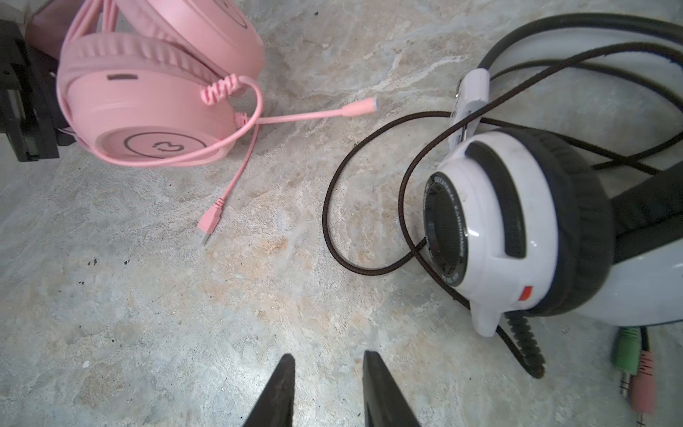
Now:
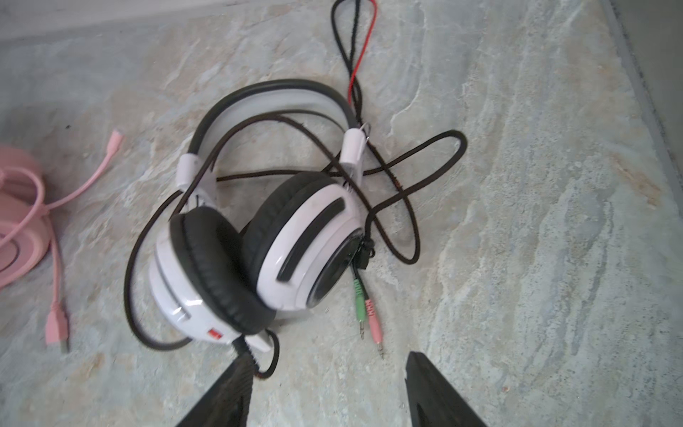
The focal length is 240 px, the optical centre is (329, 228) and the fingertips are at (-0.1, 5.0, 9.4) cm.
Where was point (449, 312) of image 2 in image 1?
out of view
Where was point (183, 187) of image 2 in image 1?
[469, 105]
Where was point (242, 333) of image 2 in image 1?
[540, 308]
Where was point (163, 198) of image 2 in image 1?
[393, 115]
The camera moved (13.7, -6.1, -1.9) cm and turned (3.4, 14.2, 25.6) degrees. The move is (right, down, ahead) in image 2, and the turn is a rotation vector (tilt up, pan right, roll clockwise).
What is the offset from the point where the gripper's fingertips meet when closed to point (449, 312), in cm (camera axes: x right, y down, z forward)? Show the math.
Same point in image 1: out of view, so can't triangulate
Depth ≈ 21.2 cm
Right of the camera ≈ 10.7 cm
Down from the camera ≈ 6.9 cm
From the fingertips = (right, down, depth) − fingertips = (10.7, 6.9, 21.2) − (-0.1, 5.0, 9.4) = (10.8, 1.9, 11.8) cm
Between the fingers? no
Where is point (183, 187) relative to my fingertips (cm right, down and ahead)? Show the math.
Same point in image 1: (469, 105)
Lens distortion: small
Without the rotation = (469, 105) rotated by (-3.4, -14.2, -25.6) degrees = (342, 100)
Parallax in x = 342 − 183 = 159 px
Pixels from centre = 342 − 329 = 13 px
Depth = (focal length × move right − pixels from centre × move ahead) ÷ parallax = (240 × 13.7 − 13 × (-1.9)) ÷ 159 = (3288 − (-24.7)) ÷ 159 = 3312.7 ÷ 159 = 20.8 cm
Right of the camera ≈ -12.6 cm
Down from the camera ≈ -3.4 cm
From the fingertips = (right, down, depth) − fingertips = (-12.6, -3.4, 20.8) − (-0.1, 5.0, 9.4) = (-12.5, -8.4, 11.4) cm
Between the fingers? no
